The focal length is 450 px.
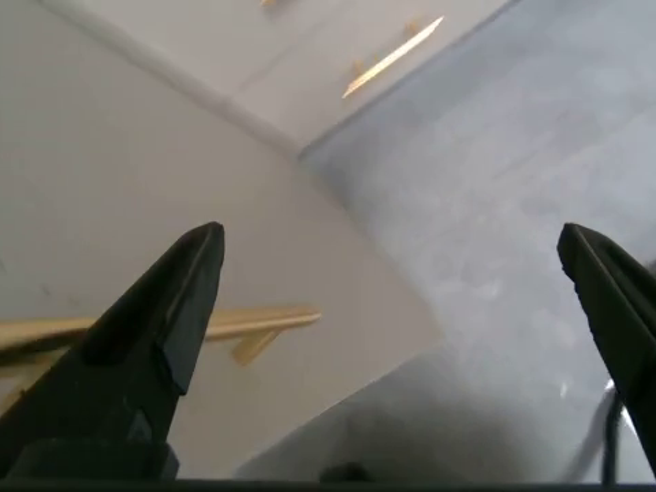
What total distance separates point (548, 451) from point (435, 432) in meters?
0.178

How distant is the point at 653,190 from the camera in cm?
64.9

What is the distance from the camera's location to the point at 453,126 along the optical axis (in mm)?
767

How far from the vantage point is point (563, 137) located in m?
0.701

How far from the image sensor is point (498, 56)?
74.8 centimetres

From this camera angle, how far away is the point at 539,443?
67.9 cm

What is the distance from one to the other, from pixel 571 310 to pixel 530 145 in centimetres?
27.7

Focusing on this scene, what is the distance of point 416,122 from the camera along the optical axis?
2.599 feet

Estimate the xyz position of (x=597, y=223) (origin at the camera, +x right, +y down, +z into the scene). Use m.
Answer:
(0.429, -0.036, 0.679)

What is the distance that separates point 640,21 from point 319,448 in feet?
2.960

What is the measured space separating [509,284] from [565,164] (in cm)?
21.5

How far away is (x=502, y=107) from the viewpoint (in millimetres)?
740

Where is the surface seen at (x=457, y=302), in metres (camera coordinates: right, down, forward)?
(0.218, 0.096, 0.741)

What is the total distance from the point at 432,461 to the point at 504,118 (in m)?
0.593

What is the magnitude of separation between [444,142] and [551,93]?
0.621 feet

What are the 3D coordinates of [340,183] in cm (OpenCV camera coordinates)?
(2.5, -11.6, 83.8)

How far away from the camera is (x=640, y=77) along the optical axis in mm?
667

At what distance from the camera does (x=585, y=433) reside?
2.151ft
